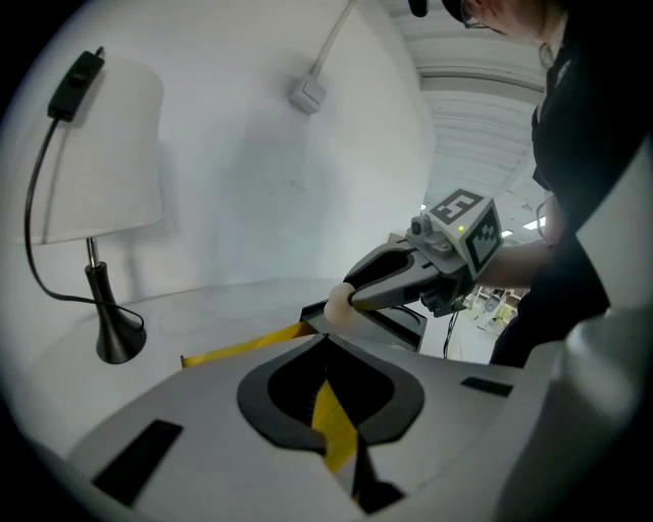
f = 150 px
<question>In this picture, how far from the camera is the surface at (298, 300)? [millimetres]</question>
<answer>433 mm</answer>
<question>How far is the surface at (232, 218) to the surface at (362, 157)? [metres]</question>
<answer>0.596 m</answer>
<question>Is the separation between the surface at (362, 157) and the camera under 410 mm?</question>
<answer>No</answer>
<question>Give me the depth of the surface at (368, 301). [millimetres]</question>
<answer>157 mm</answer>
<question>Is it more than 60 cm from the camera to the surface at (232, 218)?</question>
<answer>No</answer>
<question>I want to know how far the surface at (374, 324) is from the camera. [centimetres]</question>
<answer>31.2 cm</answer>
